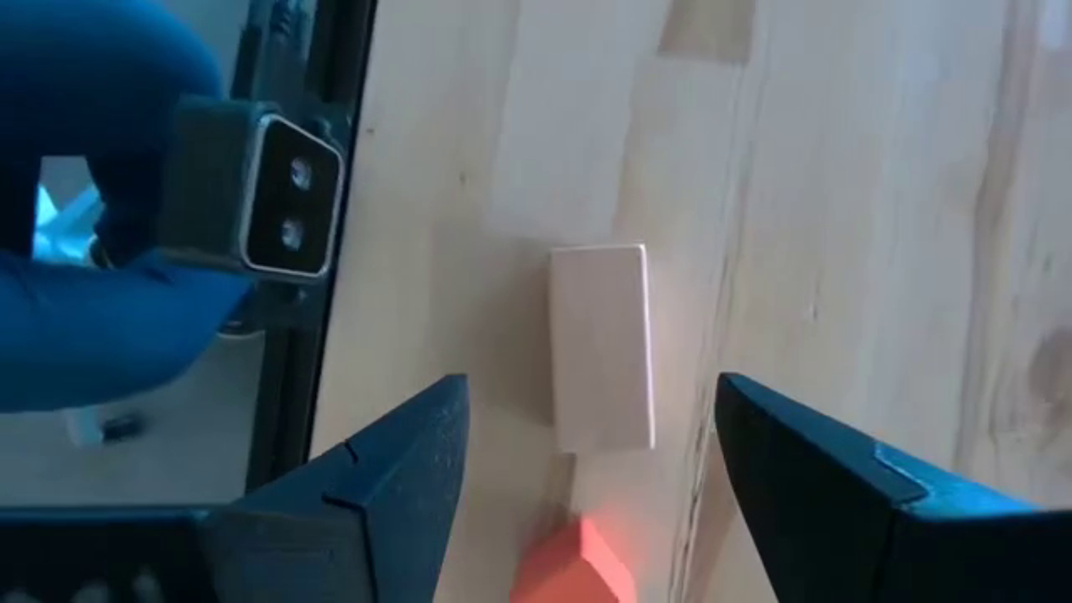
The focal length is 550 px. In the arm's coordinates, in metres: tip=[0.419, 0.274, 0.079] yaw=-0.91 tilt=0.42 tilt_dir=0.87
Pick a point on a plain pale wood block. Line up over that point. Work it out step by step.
Plain pale wood block: at (600, 350)
Where the gripper would land: (597, 374)
Error right in the image ≈ 0.001 m
Error up in the image ≈ 0.007 m
Image right, in the arm's axes = (cos(yaw), sin(yaw)) = (cos(-0.91), sin(-0.91)) = (0.614, -0.790)
Image up, in the arm's axes = (-sin(yaw), cos(yaw)) = (0.790, 0.614)
Move = error right × image right + error up × image up = 0.001 × (0.614, -0.790) + 0.007 × (0.790, 0.614) = (0.006, 0.004) m
New position = tip + move = (0.419, 0.274) + (0.006, 0.004) = (0.425, 0.278) m
Distance to move = √(0.006² + 0.004²) = 0.007 m
Lined up to begin with (within 0.02 m)? 0.007 < 0.02, so yes
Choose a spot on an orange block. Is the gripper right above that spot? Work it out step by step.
Orange block: at (572, 572)
Where the gripper would land: (597, 374)
Error right in the image ≈ -0.007 m
Error up in the image ≈ -0.058 m
Image right, in the arm's axes = (cos(yaw), sin(yaw)) = (cos(-0.91), sin(-0.91)) = (0.614, -0.790)
Image up, in the arm's axes = (-sin(yaw), cos(yaw)) = (0.790, 0.614)
Move = error right × image right + error up × image up = -0.007 × (0.614, -0.790) + (-0.058) × (0.790, 0.614) = (-0.050, -0.030) m
New position = tip + move = (0.419, 0.274) + (-0.050, -0.030) = (0.369, 0.244) m
Distance to move = √((-0.050)² + (-0.030)²) = 0.058 m
Lined up (within 0.02 m)? 0.058 ≥ 0.02, so no
